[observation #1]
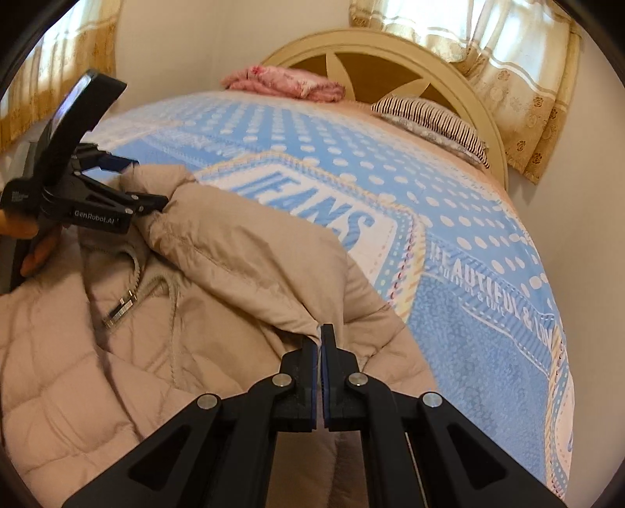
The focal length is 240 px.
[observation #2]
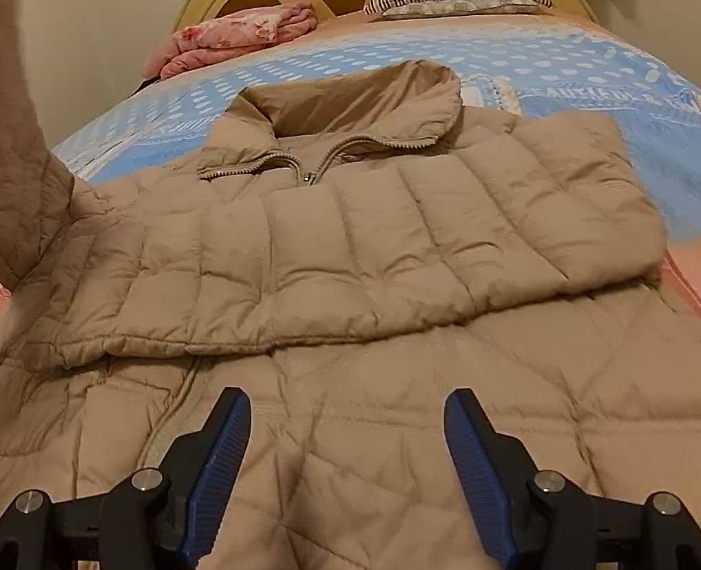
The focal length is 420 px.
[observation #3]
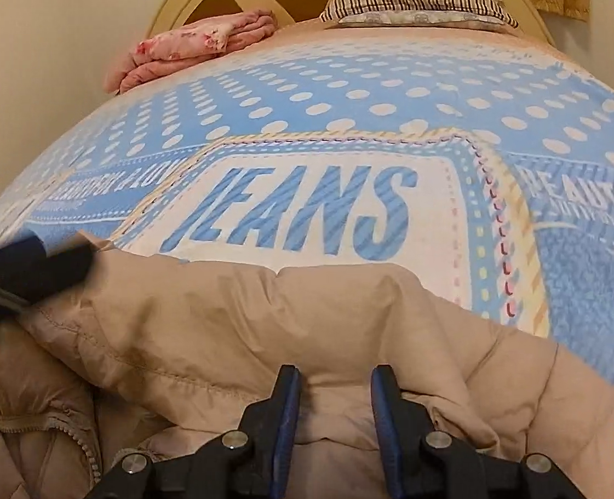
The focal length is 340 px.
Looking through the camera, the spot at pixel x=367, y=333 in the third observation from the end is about 0.162 m away.
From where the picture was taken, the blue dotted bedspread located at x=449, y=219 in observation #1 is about 0.373 m away.
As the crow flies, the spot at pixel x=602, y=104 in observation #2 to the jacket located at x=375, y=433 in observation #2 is 0.472 m.
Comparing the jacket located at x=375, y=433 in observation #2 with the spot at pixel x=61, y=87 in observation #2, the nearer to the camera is the jacket located at x=375, y=433 in observation #2.
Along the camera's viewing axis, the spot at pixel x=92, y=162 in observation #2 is 0.635 m out.
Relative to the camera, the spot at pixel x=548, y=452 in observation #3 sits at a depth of 0.079 m.
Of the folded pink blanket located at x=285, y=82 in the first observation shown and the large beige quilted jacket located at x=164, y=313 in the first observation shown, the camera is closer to the large beige quilted jacket.
